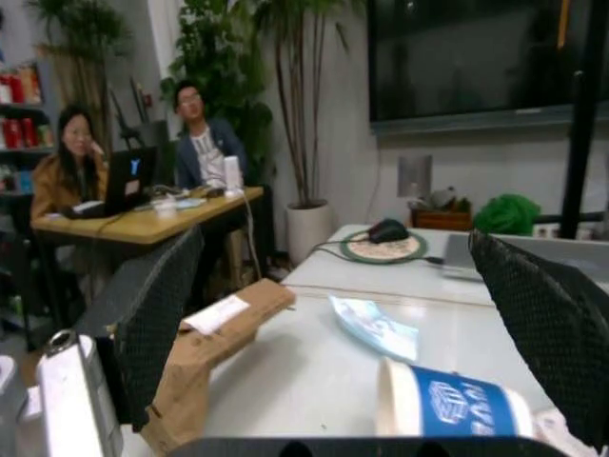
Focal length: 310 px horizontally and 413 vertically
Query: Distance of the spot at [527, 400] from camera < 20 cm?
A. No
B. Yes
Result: A.
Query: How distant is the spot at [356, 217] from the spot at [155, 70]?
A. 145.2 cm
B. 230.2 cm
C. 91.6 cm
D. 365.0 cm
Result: B.
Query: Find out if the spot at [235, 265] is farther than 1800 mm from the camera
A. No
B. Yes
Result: B.
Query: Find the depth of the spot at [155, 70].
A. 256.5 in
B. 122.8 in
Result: B.
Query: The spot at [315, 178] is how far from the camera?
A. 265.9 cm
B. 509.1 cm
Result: A.
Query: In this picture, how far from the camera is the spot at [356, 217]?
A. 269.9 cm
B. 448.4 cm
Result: A.
